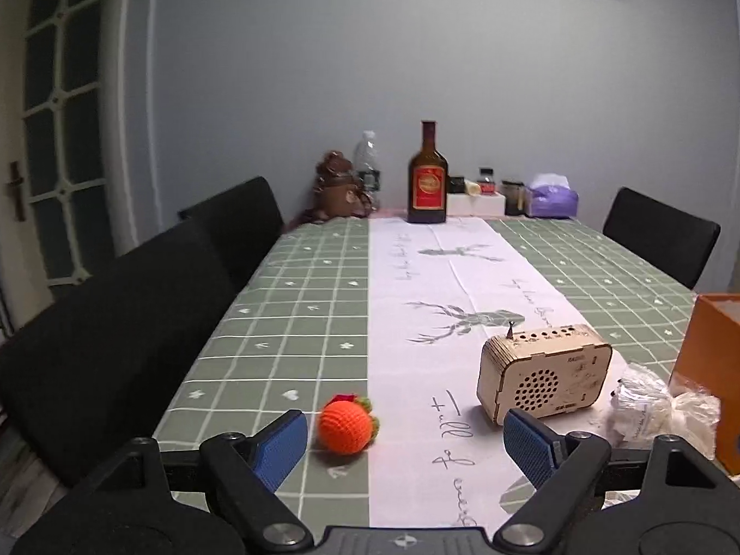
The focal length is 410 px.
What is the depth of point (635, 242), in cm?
88.3
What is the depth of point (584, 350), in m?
0.32
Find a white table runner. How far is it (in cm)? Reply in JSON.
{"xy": [449, 286], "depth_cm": 61.5}
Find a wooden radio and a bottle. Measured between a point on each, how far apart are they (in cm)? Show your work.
Wooden radio: at (543, 372), depth ≈ 31.6 cm
Bottle: at (428, 168), depth ≈ 91.0 cm
Gap across the image ≈ 39.9 cm
Depth gap = 91.0 - 31.6 = 59.4 cm
Straight-line distance = sqrt(gap across the image^2 + depth gap^2) = sqrt(39.9^2 + 59.4^2) = 71.6 cm
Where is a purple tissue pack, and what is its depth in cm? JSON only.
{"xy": [549, 202], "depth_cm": 104.7}
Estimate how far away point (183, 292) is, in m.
0.45
